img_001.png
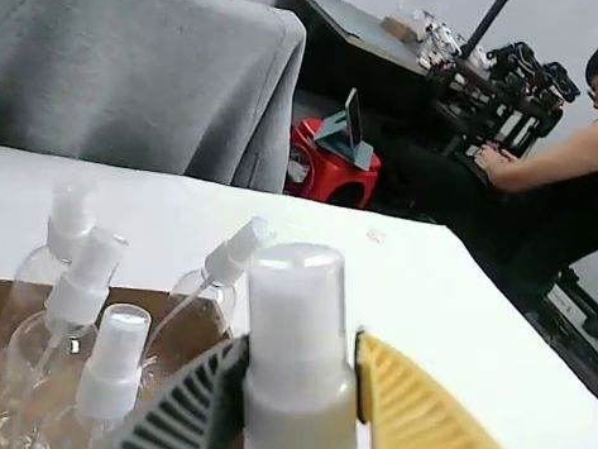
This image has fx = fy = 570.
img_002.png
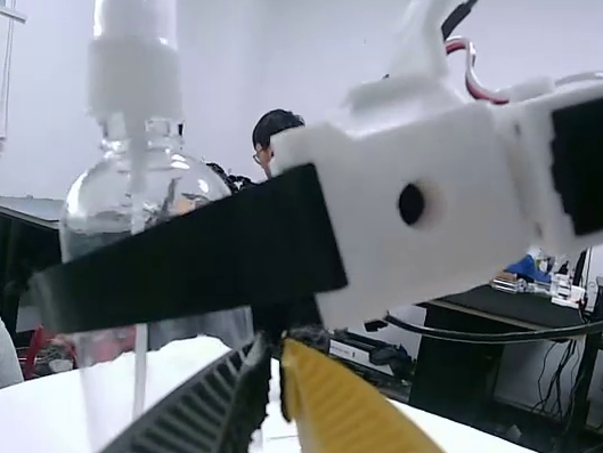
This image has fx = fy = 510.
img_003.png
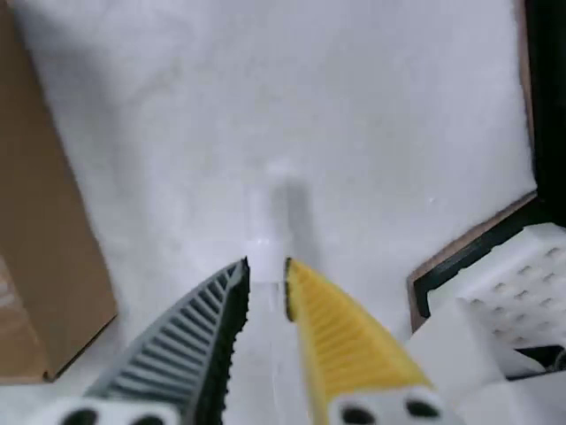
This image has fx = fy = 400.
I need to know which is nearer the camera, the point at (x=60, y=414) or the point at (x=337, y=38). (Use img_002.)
The point at (x=60, y=414).

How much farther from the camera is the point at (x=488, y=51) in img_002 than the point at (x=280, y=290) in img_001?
2011 mm.

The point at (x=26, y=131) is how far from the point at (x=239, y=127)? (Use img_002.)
Roughly 974 mm.

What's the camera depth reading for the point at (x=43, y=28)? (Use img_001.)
Roughly 467 mm.

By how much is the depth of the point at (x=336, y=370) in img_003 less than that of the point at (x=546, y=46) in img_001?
2316 mm.

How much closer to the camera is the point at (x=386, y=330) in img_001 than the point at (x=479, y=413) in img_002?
1051 mm.

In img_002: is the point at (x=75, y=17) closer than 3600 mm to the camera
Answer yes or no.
Yes.

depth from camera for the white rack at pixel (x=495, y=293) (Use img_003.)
Roughly 192 mm.

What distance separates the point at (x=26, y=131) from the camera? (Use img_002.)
Roughly 2163 mm.

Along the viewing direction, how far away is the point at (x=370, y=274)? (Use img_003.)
Roughly 199 mm.

